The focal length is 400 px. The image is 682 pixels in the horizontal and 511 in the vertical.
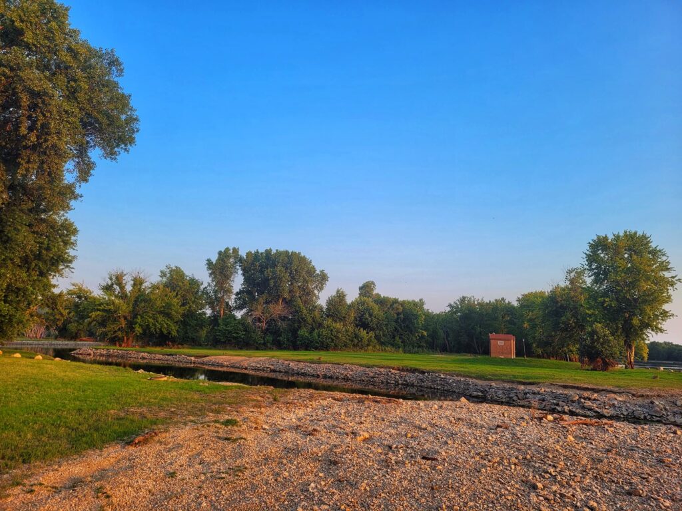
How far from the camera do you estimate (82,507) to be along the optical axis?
618 centimetres

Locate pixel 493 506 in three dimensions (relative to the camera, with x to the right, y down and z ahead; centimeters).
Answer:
(257, 421, 666)

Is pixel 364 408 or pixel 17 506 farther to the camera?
pixel 364 408

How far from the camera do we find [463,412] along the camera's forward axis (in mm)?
16859

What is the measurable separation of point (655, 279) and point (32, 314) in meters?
57.7

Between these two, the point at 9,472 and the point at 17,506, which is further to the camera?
the point at 9,472

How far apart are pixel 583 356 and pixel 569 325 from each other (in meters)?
4.64

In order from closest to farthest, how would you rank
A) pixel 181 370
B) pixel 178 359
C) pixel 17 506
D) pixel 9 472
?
pixel 17 506, pixel 9 472, pixel 181 370, pixel 178 359

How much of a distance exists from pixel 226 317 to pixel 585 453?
7537 cm

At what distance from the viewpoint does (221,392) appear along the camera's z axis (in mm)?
18953

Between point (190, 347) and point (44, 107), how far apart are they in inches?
2471

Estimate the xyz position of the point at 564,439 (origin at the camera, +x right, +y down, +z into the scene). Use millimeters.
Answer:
(6494, 5352, 11531)

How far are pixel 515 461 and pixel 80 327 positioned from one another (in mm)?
79464

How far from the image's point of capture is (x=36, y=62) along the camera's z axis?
18.1 m

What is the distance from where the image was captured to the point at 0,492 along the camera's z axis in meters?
6.43

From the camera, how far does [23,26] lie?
56.3 feet

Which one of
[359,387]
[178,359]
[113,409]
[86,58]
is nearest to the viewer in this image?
[113,409]

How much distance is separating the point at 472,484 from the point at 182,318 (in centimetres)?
7504

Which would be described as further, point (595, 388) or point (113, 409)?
point (595, 388)

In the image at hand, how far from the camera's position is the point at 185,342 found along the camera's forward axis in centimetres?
7669

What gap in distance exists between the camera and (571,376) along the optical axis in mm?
29359

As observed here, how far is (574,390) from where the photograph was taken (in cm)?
2403

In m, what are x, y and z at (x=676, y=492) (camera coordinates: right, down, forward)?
(6.40, 4.53, 7.58)
